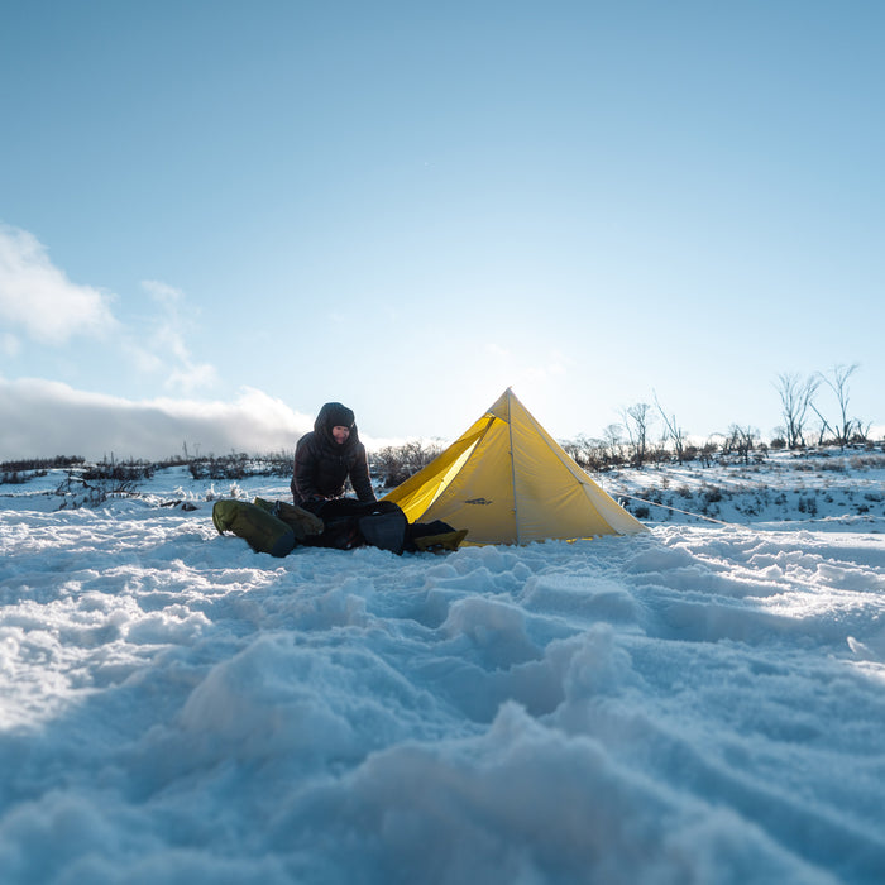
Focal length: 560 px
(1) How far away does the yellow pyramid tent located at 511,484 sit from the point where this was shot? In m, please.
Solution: 4.15 m.
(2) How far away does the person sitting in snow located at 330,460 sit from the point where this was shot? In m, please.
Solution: 4.39 m.
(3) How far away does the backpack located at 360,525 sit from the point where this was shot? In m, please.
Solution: 3.65 m.
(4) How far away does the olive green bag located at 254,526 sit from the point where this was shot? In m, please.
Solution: 3.56 m.
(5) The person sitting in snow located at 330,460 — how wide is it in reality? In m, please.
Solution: 0.59 m.
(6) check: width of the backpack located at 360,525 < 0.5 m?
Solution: Yes.
